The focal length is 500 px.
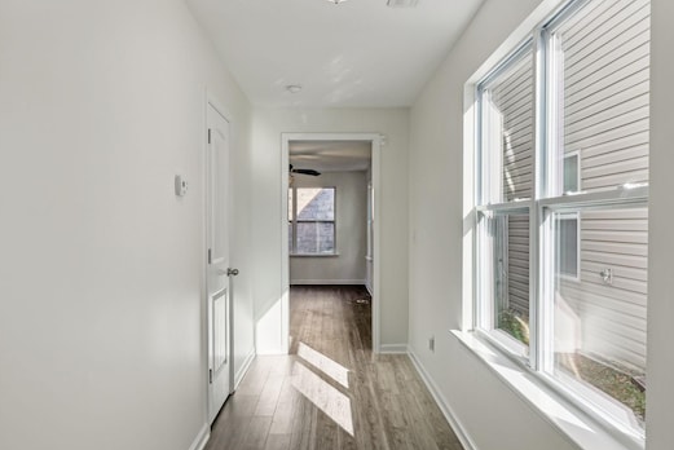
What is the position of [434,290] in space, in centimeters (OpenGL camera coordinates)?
(75, -50, -383)

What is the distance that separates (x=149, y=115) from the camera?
2.08 m

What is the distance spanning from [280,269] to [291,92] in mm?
1665

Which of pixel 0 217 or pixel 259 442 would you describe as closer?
pixel 0 217

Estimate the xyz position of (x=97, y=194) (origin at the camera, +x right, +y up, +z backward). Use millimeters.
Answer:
(-759, 96, -1598)

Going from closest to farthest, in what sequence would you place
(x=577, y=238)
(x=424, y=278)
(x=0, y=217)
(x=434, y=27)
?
(x=0, y=217) → (x=577, y=238) → (x=434, y=27) → (x=424, y=278)

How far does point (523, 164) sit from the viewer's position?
234 centimetres

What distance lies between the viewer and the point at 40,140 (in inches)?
50.1

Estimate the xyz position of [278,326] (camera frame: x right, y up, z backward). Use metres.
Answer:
(-0.56, -0.99, -4.85)

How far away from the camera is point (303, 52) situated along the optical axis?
3310 millimetres

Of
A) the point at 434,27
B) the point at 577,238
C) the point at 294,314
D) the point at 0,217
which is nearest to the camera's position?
the point at 0,217

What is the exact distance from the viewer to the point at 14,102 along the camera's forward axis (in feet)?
3.85

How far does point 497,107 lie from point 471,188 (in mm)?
486

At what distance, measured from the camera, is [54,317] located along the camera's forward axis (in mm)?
1329

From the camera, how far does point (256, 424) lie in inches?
125

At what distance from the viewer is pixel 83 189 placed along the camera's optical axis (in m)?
1.50

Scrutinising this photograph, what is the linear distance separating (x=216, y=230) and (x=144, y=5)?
1.62m

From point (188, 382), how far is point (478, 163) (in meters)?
2.04

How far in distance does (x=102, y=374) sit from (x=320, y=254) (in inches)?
352

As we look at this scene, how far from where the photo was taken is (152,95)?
2107mm

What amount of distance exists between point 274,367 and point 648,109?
12.2ft

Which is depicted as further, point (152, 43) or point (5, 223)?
point (152, 43)

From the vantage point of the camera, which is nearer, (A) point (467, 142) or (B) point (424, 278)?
(A) point (467, 142)
